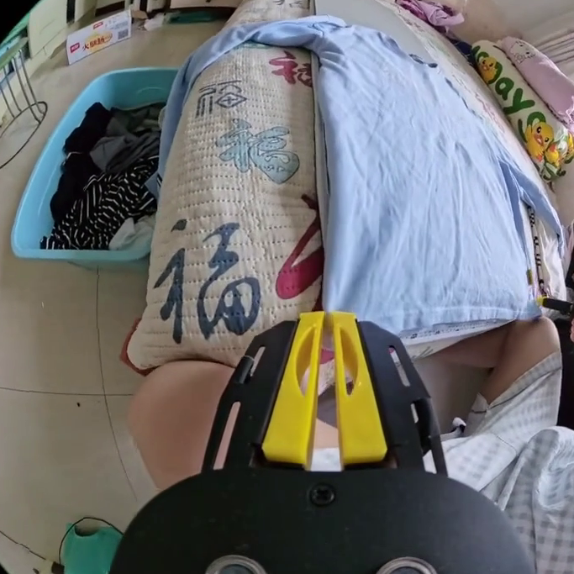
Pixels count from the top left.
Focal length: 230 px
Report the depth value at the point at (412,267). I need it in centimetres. 25.9 cm
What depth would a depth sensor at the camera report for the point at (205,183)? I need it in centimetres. 23.1 cm
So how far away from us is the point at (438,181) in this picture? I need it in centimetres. 31.9 cm
